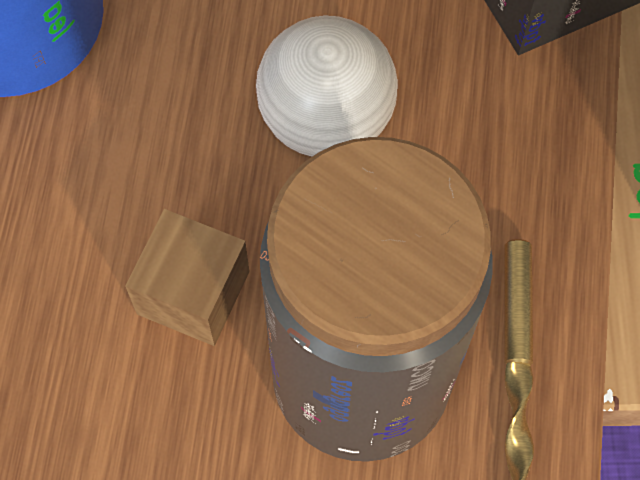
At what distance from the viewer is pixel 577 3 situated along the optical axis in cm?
53.7

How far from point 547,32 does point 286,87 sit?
125 mm

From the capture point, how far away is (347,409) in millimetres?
416

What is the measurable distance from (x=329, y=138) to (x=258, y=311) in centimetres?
7.5

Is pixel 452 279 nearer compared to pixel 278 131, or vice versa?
pixel 452 279

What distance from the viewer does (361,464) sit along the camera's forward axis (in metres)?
0.492

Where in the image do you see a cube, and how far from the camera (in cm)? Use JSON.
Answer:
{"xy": [188, 277], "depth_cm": 48.3}

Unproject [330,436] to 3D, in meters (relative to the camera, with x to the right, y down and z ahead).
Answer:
(0.004, 0.070, 0.459)

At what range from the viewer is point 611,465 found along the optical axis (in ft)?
4.237

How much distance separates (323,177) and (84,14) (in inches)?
7.82

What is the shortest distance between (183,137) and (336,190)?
0.184 m

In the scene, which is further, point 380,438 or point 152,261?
point 152,261

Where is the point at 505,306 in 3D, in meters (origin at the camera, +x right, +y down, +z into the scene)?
(0.073, 0.026, 0.508)

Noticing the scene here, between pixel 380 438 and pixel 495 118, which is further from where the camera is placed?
pixel 495 118

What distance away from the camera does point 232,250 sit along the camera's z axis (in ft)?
1.599

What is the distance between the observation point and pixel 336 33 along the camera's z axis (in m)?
0.498

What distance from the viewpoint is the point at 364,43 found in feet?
1.640

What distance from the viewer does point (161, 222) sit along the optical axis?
0.492 meters
